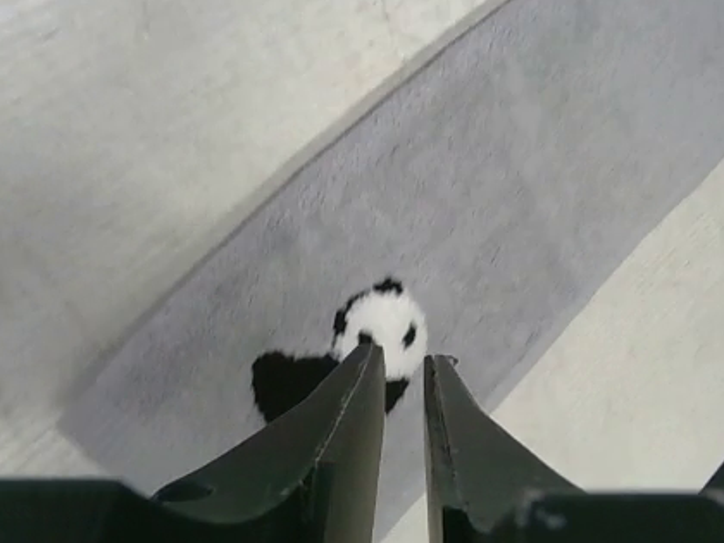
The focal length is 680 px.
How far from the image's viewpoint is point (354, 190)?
0.753 feet

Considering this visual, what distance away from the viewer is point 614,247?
0.30 metres

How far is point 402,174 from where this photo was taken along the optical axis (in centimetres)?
23.8

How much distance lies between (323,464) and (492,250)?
0.622 ft

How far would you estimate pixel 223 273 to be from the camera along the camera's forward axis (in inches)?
8.36

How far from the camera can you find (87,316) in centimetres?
19.6

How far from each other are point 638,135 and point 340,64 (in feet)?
0.49

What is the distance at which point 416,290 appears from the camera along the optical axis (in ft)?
0.82

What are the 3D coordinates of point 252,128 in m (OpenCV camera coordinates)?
(-0.033, -0.043, 0.210)

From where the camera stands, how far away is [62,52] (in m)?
0.18

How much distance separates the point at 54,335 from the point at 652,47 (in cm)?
25.9

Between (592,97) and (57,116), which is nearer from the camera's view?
(57,116)

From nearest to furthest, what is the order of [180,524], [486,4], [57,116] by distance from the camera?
[180,524] < [57,116] < [486,4]

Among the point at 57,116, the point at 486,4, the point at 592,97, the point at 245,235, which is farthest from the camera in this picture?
the point at 592,97

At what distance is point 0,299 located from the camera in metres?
0.19

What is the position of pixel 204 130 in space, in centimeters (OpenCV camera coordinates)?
(-4.6, -4.1, 20.4)

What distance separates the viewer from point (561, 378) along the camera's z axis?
29.6 cm

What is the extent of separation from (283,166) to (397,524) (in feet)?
0.48

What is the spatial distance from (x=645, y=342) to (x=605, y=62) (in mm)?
135

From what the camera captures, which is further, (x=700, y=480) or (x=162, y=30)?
(x=700, y=480)

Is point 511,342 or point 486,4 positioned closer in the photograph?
point 486,4

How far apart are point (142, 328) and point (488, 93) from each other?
0.14 meters

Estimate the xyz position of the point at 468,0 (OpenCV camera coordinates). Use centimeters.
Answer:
(3.8, -9.6, 23.9)
